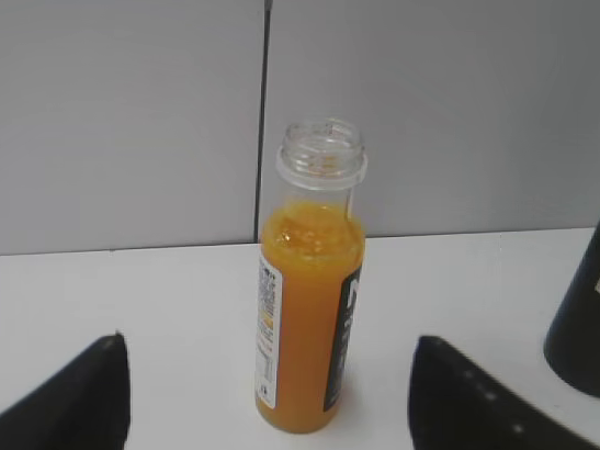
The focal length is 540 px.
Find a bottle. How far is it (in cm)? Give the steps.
Pixel: (313, 239)
Endpoints: (259, 272), (357, 278)
Span in pixels = sqrt((357 - 259)**2 + (278 - 272)**2) = 98 px
Physical span ~ 4.8 cm
Distance = focal length * physical span / span in pixels = 540 * 4.8 / 98 = 26.4 cm
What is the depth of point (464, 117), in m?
0.421
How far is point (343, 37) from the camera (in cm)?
37.3
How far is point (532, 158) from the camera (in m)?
0.451
